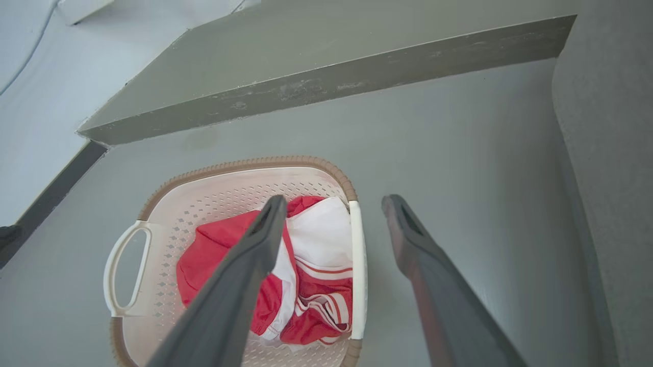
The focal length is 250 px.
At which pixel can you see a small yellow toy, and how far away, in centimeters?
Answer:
not visible
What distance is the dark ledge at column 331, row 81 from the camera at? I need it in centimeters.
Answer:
43.7
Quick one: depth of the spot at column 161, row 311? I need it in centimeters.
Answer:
31.5
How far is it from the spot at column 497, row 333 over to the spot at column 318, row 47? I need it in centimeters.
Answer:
46.9
